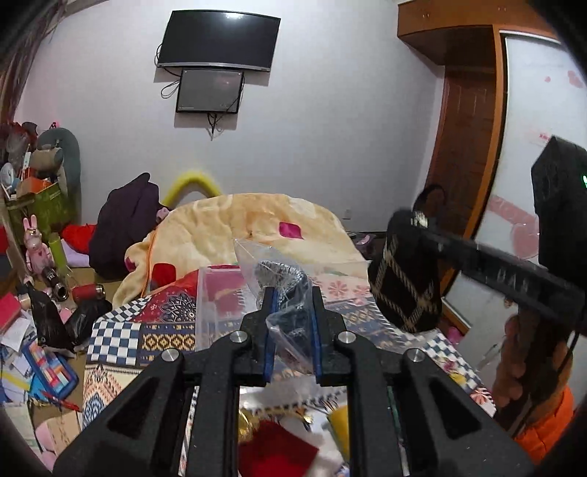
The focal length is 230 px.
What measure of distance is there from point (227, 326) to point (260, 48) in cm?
151.9

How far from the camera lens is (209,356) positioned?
0.07 meters

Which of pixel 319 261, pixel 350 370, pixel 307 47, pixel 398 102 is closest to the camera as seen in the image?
pixel 350 370

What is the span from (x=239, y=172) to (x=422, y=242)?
58.58 inches

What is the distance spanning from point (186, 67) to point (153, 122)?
0.41 metres

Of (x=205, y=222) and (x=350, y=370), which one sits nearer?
(x=350, y=370)

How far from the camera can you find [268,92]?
127.0 cm

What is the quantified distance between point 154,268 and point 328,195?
1510 mm

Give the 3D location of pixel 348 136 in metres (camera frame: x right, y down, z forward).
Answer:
(0.429, -0.791, 1.620)

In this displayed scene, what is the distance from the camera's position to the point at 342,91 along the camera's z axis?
1421 mm

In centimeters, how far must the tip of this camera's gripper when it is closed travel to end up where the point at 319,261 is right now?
54.0

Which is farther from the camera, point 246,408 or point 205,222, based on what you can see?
point 205,222

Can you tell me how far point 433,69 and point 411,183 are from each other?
1326 millimetres

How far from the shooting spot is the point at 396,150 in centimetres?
183.2

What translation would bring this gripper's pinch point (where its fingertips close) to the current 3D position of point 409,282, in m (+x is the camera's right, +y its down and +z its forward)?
(0.088, 0.000, 0.023)

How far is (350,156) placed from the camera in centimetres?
170.9

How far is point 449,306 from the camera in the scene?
3.976ft

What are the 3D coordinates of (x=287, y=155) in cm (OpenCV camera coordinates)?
(-4.9, -58.4, 153.6)

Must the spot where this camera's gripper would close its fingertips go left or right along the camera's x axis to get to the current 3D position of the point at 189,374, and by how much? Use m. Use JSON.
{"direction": "left", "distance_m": 0.036}

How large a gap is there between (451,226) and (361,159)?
1.06 metres

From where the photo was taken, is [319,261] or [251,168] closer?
[319,261]

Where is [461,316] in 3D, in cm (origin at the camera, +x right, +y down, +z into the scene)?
(109.6, 51.9, 111.2)

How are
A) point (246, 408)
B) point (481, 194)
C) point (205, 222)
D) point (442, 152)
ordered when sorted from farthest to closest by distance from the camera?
1. point (442, 152)
2. point (481, 194)
3. point (205, 222)
4. point (246, 408)

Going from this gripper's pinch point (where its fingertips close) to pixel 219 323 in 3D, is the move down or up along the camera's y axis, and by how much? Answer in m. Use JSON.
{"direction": "down", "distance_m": 0.082}

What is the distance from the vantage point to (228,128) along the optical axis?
130.8 centimetres

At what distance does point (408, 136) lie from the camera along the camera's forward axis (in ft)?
5.91

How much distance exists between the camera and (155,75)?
94.2 cm
